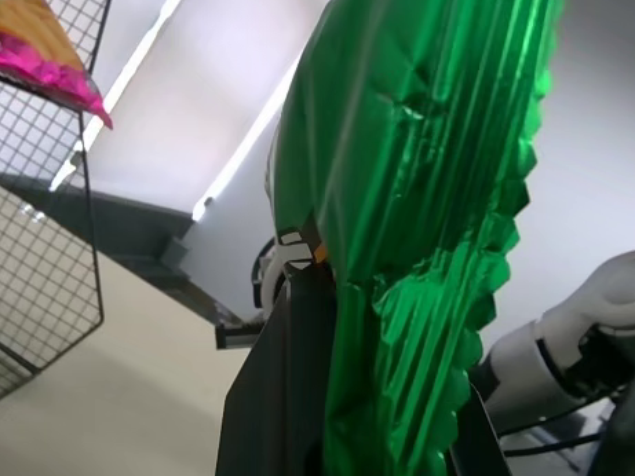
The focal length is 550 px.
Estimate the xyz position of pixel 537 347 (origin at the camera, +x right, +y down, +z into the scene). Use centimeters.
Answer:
(15.8, 7.9, 40.1)

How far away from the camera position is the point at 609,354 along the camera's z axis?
36.5cm

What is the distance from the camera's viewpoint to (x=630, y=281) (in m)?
0.363

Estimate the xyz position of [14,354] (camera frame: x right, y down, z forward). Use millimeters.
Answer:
(-251, 97, 430)

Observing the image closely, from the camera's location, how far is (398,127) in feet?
0.207

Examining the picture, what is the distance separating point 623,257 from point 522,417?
13.4 cm

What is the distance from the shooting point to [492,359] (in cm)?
42.7

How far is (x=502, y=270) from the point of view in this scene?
0.062 metres

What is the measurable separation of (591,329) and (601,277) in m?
0.040

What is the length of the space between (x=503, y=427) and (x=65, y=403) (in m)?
0.338

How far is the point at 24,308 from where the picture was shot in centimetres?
50.2

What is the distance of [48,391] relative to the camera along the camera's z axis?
0.419m

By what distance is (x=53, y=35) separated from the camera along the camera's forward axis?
332 millimetres

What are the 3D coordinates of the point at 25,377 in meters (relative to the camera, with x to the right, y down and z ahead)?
(-0.232, 0.111, 0.413)

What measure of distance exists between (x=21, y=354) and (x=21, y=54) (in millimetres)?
262

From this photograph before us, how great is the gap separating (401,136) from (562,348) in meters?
0.371

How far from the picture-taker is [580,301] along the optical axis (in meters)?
0.388
